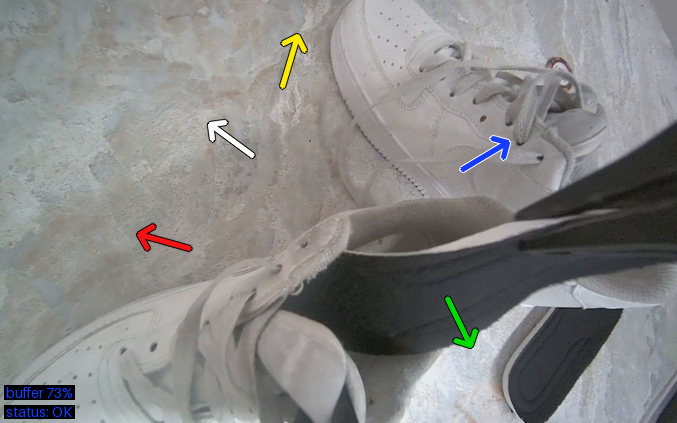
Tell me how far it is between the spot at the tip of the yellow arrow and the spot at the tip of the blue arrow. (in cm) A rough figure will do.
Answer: 18
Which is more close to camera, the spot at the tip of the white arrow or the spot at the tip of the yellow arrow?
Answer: spot at the tip of the white arrow
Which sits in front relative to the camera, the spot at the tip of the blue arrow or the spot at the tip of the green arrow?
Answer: spot at the tip of the blue arrow
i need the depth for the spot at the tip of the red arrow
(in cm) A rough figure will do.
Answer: 18
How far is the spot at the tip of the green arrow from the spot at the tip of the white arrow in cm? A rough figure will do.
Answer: 28
